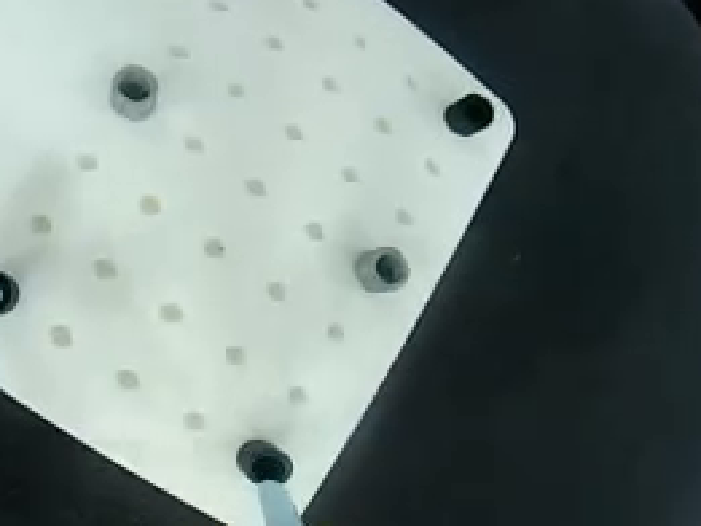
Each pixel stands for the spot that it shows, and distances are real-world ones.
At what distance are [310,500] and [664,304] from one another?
179mm

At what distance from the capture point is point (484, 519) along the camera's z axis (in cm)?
17.8

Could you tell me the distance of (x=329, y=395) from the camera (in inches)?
6.02

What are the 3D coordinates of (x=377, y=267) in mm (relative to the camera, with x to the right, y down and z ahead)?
(7, 1, 157)

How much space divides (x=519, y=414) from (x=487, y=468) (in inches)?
0.86

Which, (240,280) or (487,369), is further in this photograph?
(487,369)

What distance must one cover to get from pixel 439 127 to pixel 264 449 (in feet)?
0.362

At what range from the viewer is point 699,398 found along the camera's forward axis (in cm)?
23.9

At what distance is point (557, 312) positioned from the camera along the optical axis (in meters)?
0.198

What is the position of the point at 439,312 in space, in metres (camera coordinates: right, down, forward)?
(0.028, 0.015, 0.176)

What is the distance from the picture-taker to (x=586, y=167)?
0.212 meters

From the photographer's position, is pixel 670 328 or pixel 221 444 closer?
pixel 221 444

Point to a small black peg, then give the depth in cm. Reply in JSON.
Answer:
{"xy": [264, 465], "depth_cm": 13.7}

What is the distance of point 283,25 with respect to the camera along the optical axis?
15.7 centimetres

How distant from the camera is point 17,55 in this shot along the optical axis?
125 millimetres

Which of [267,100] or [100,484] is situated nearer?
[100,484]

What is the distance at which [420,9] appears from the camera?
0.609ft

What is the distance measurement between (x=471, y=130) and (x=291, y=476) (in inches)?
4.60
